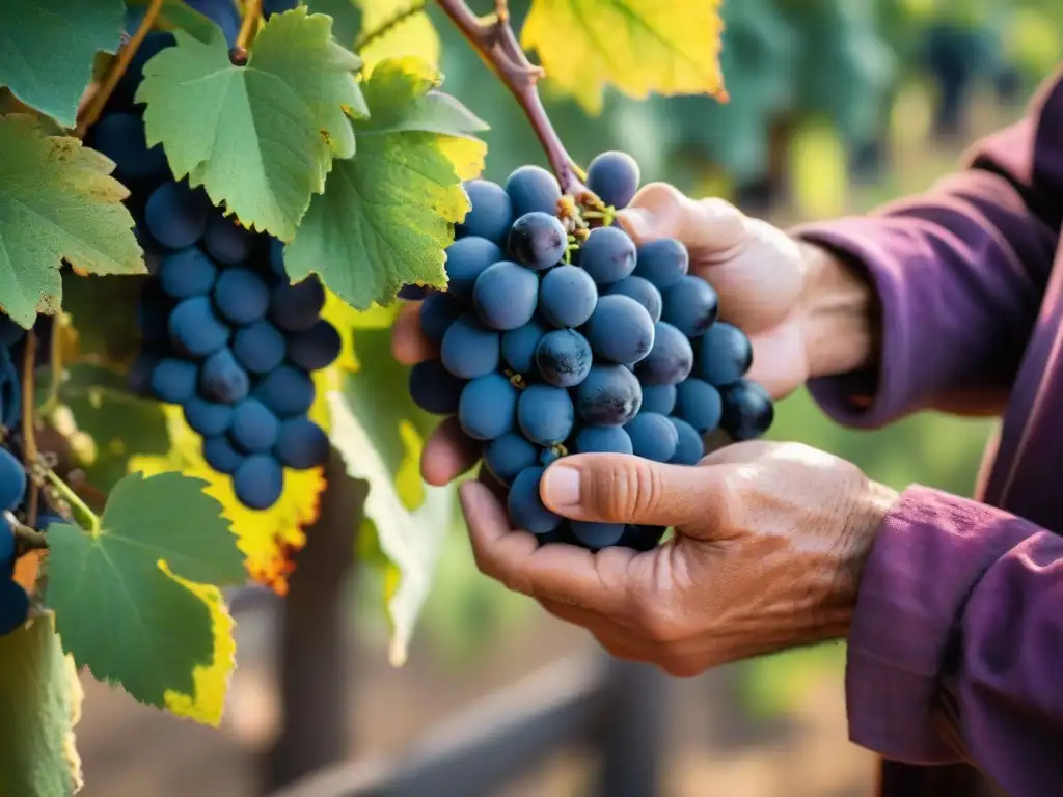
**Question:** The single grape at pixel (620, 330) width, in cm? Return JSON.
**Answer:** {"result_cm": 2}

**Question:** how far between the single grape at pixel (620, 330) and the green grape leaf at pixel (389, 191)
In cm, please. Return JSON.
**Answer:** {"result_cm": 8}

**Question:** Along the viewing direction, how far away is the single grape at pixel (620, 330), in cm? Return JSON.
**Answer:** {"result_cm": 53}

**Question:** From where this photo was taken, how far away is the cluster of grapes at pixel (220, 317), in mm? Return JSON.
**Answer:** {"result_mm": 542}

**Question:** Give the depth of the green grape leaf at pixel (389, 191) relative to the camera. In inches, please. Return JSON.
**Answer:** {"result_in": 20}

